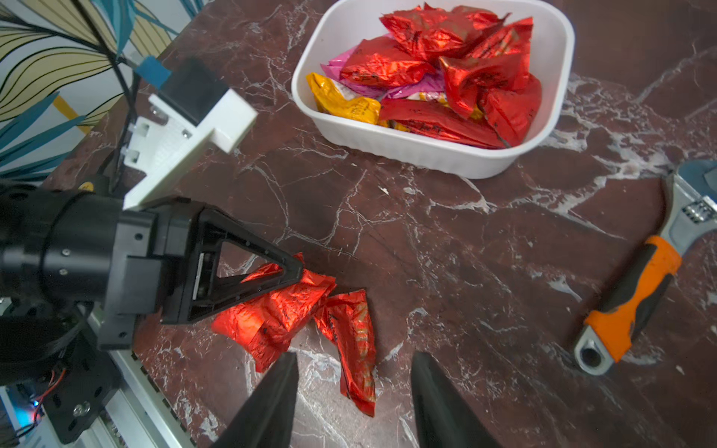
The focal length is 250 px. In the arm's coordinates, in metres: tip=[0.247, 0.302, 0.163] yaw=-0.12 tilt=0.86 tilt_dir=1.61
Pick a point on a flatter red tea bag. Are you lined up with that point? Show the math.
Flatter red tea bag: at (352, 341)
Spot straight below the gripper: (382, 343)
Gap right in the image ≈ -0.023 m
Gap up in the image ≈ 0.002 m
Image right, in the arm's axes = (cos(yaw), sin(yaw)) = (cos(-0.12), sin(-0.12)) = (0.993, -0.120)
Image up, in the arm's axes = (-sin(yaw), cos(yaw)) = (0.120, 0.993)
Move = gap right × image right + gap up × image up = -0.023 × (0.993, -0.120) + 0.002 × (0.120, 0.993) = (-0.023, 0.005) m
Goal = tip + move = (0.247, 0.302) + (-0.023, 0.005) = (0.224, 0.307) m
Distance to move = √((-0.023)² + 0.005²) = 0.024 m
Lined up (within 0.02 m)? 0.024 ≥ 0.02, so no
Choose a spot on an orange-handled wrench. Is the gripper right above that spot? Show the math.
Orange-handled wrench: at (635, 294)
Spot straight below the gripper: (382, 343)
Gap right in the image ≈ 0.199 m
Gap up in the image ≈ 0.037 m
Image right, in the arm's axes = (cos(yaw), sin(yaw)) = (cos(-0.12), sin(-0.12)) = (0.993, -0.120)
Image up, in the arm's axes = (-sin(yaw), cos(yaw)) = (0.120, 0.993)
Move = gap right × image right + gap up × image up = 0.199 × (0.993, -0.120) + 0.037 × (0.120, 0.993) = (0.202, 0.013) m
Goal = tip + move = (0.247, 0.302) + (0.202, 0.013) = (0.449, 0.315) m
Distance to move = √(0.202² + 0.013²) = 0.202 m
Lined up (within 0.02 m)? 0.202 ≥ 0.02, so no
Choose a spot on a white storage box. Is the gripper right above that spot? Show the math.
White storage box: at (426, 155)
Spot straight below the gripper: (382, 343)
Gap right in the image ≈ 0.050 m
Gap up in the image ≈ 0.154 m
Image right, in the arm's axes = (cos(yaw), sin(yaw)) = (cos(-0.12), sin(-0.12)) = (0.993, -0.120)
Image up, in the arm's axes = (-sin(yaw), cos(yaw)) = (0.120, 0.993)
Move = gap right × image right + gap up × image up = 0.050 × (0.993, -0.120) + 0.154 × (0.120, 0.993) = (0.068, 0.147) m
Goal = tip + move = (0.247, 0.302) + (0.068, 0.147) = (0.315, 0.449) m
Distance to move = √(0.068² + 0.147²) = 0.162 m
Lined up (within 0.02 m)? 0.162 ≥ 0.02, so no
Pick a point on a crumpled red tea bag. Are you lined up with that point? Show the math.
Crumpled red tea bag: at (278, 318)
Spot straight below the gripper: (382, 343)
Gap right in the image ≈ -0.073 m
Gap up in the image ≈ 0.017 m
Image right, in the arm's axes = (cos(yaw), sin(yaw)) = (cos(-0.12), sin(-0.12)) = (0.993, -0.120)
Image up, in the arm's axes = (-sin(yaw), cos(yaw)) = (0.120, 0.993)
Move = gap right × image right + gap up × image up = -0.073 × (0.993, -0.120) + 0.017 × (0.120, 0.993) = (-0.070, 0.026) m
Goal = tip + move = (0.247, 0.302) + (-0.070, 0.026) = (0.177, 0.328) m
Distance to move = √((-0.070)² + 0.026²) = 0.075 m
Lined up (within 0.02 m)? 0.075 ≥ 0.02, so no
